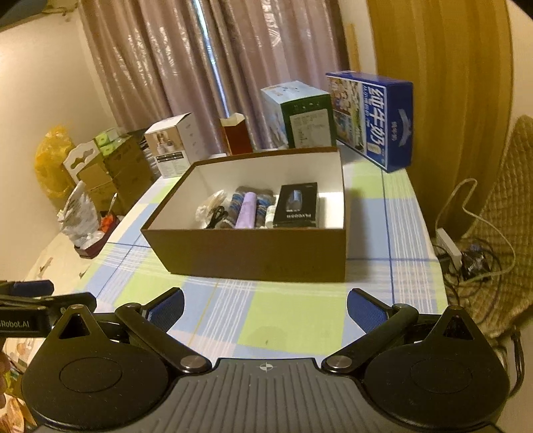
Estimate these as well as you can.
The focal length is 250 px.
Measured across, the brown box located at (267, 254) comes to 15.0 inches.
Between the purple tube located at (247, 215) and the power strip located at (443, 239), the one that comes first in depth is the purple tube.
The distance between the camera and the brown box located at (267, 254) comes out to 14.3 inches.
